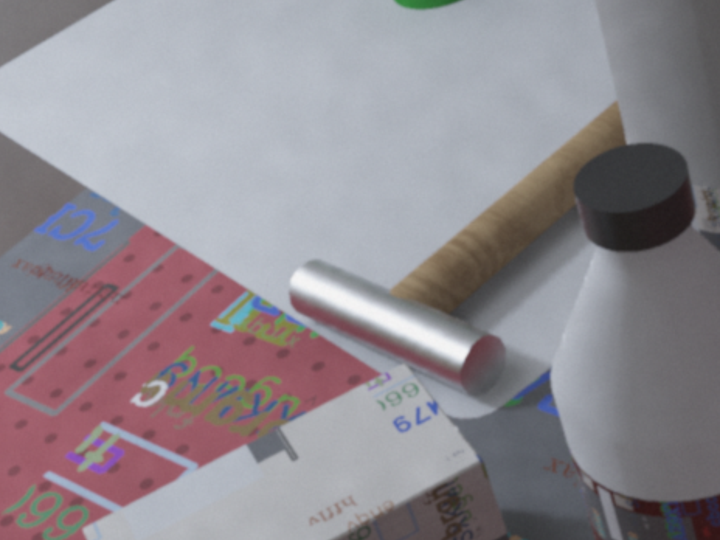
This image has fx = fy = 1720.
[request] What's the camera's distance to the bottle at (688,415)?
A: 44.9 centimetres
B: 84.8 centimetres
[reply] A
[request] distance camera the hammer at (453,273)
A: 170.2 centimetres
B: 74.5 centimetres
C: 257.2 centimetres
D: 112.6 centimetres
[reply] B
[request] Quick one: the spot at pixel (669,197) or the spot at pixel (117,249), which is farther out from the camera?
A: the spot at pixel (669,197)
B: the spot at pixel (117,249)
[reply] B
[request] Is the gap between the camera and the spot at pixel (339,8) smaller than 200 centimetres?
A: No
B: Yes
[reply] B
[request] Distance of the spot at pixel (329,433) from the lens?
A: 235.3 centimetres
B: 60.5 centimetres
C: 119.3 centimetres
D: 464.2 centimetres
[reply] B
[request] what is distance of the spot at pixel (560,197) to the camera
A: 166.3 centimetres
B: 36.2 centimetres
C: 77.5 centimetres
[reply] C
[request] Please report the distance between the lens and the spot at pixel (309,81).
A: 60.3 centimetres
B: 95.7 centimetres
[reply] B
